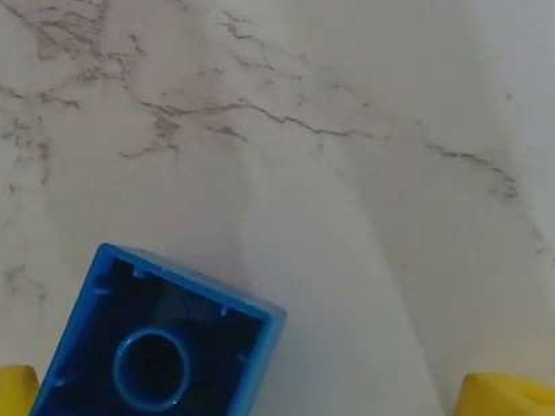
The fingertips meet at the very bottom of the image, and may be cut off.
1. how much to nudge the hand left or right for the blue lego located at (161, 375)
0.6 in to the left, approximately.
